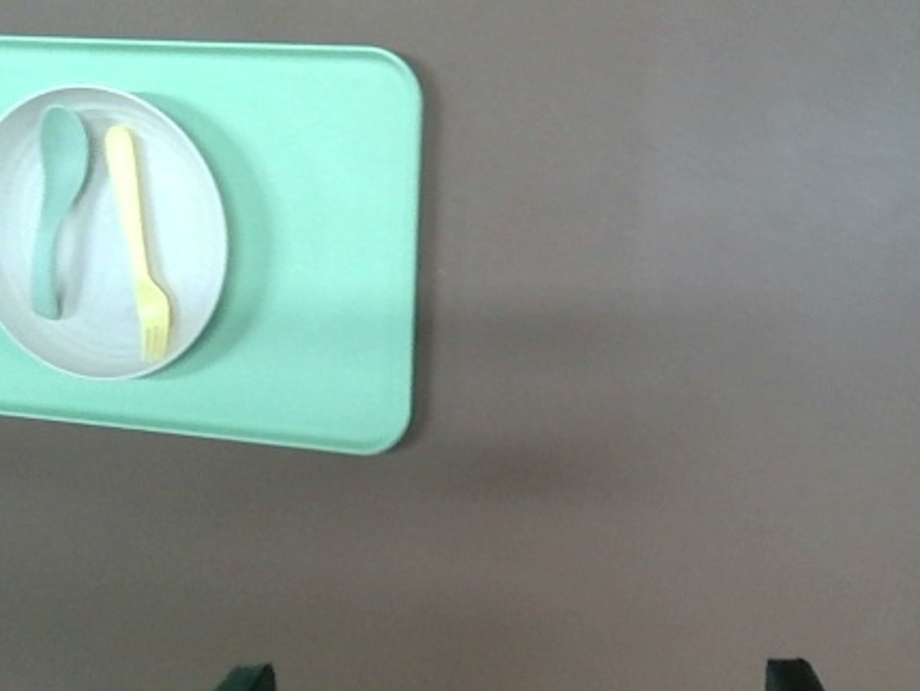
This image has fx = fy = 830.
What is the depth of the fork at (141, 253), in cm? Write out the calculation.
Real size ≈ 16.0 cm
Opposite edges: (118, 125), (161, 359)
Size in the image = √((161 − 118)² + (359 − 125)²) = 238 px
Depth = focal length × real size / size in the image = 830 × 16.0 / 238 = 55.8 cm
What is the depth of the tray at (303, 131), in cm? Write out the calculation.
Real size ≈ 26.7 cm
Opposite edges: (151, 430), (163, 41)
Size in the image = √((163 − 151)² + (430 − 41)²) = 389 px
Depth = focal length × real size / size in the image = 830 × 26.7 / 389 = 57.0 cm
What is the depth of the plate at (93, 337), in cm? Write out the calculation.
Real size ≈ 19.7 cm
Opposite edges: (95, 86), (95, 376)
Size in the image = 376 − 86 = 290 px
Depth = focal length × real size / size in the image = 830 × 19.7 / 290 = 56.4 cm
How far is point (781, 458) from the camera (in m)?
0.527
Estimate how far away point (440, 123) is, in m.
0.531
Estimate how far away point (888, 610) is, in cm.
53.0
